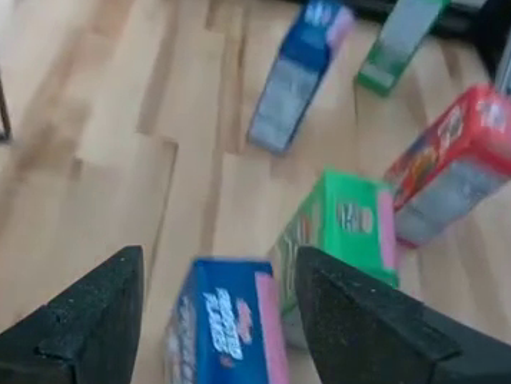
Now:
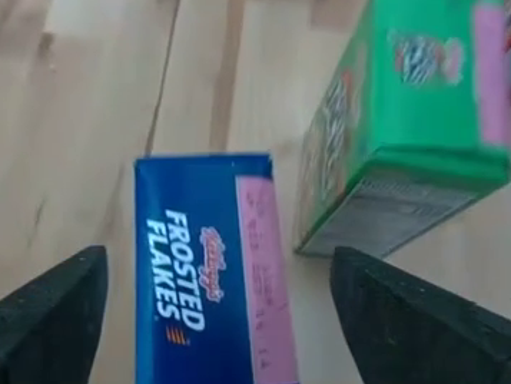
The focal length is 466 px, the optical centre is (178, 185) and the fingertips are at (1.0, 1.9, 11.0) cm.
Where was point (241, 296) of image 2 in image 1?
[261, 341]
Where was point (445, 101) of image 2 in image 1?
[364, 242]
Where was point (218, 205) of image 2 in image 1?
[246, 288]
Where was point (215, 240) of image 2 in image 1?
[245, 308]
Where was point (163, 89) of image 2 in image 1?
[165, 212]
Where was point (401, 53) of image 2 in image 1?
[340, 212]
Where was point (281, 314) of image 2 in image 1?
[281, 353]
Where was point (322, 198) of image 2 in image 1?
[289, 295]
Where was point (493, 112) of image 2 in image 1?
[388, 251]
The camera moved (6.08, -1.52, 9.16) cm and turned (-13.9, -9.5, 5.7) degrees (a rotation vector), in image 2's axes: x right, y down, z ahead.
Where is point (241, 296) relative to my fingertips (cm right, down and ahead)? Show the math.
Match in image 1: (261, 341)
Lens distortion: small
Without the rotation = (261, 341) rotated by (13.9, 9.5, -5.7) degrees = (348, 214)
Parallax in x = 348 − 241 = 107 px
Pixels from centre = 348 − 178 = 170 px
Depth = (focal length × move right − pixels from centre × move ahead) / parallax = (466 × 6.08 − 170 × 9.16) / 107 = (2833.28 − 1557.2) / 107 = 1276.08 / 107 = 11.9 cm
Right of the camera = (x − centre x) × depth / focal length = (241 − 178) × 11.9 / 466 = 1.6 cm
Down from the camera = (y − centre y) × depth / focal length = (296 − 185) × 11.9 / 466 = 2.8 cm
From the fingertips = (right, down, depth) − fingertips = (1.6, 2.8, 11.9) − (1.0, 1.9, 11.0) = (0.6, 0.9, 0.9) cm
Between the fingers? maybe
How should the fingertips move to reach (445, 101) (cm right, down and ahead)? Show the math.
Match in image 1: (364, 242)
Lens distortion: small
Without the rotation = (364, 242) rotated by (13.9, 9.5, -5.7) degrees = (462, 104)
Parallax in x = 462 − 445 = 17 px
Pixels from centre = 462 − 178 = 284 px
Depth = (focal length × move right − pixels from centre × move ahead) / parallax = (466 × 6.08 − 284 × 9.16) / 17 = (2833.28 − 2601.44) / 17 = 231.84 / 17 = 13.6 cm
Right of the camera = (x − centre x) × depth / focal length = (445 − 178) × 13.6 / 466 = 7.8 cm
Down from the camera = (y − centre y) × depth / focal length = (101 − 185) × 13.6 / 466 = -2.5 cm
From the fingertips = (right, down, depth) − fingertips = (7.8, -2.5, 13.6) − (1.0, 1.9, 11.0) = (6.8, -4.4, 2.6) cm
Between the fingers? no
